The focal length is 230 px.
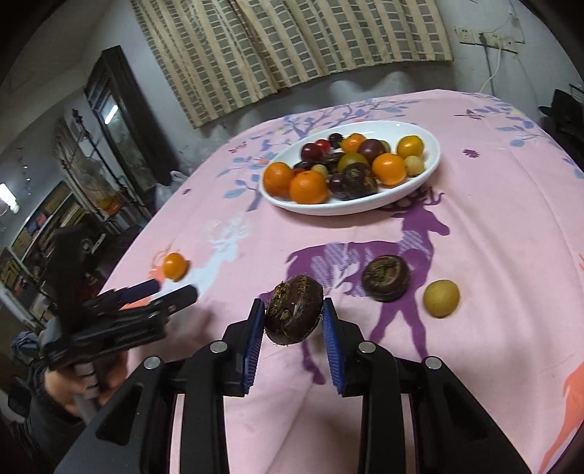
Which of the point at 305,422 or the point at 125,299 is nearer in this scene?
the point at 305,422

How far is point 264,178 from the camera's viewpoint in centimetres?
27.7

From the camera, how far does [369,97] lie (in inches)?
32.49

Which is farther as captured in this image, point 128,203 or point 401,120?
point 128,203

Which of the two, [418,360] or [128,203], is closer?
[418,360]

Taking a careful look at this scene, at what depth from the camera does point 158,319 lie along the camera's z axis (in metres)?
0.135

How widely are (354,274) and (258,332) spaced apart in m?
0.116

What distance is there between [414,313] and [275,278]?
131 mm

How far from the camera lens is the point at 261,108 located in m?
1.032

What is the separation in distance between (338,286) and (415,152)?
191mm

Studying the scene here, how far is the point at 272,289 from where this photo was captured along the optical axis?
21.0 cm

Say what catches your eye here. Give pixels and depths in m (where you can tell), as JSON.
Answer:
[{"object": "small yellow fruit", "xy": [441, 298], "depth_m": 0.122}, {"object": "dark brown water chestnut", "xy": [294, 315]}, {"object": "white oval plate", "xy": [423, 179], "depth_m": 0.188}]

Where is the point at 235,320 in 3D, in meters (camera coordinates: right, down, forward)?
(-0.055, 0.069, 0.201)

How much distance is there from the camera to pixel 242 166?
18.81 inches

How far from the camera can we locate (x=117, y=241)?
2.603 m

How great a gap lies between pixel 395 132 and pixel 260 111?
0.990 m

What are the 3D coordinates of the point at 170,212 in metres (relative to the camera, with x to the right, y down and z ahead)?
(-0.288, -0.085, 0.466)

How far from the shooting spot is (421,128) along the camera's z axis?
0.256 m
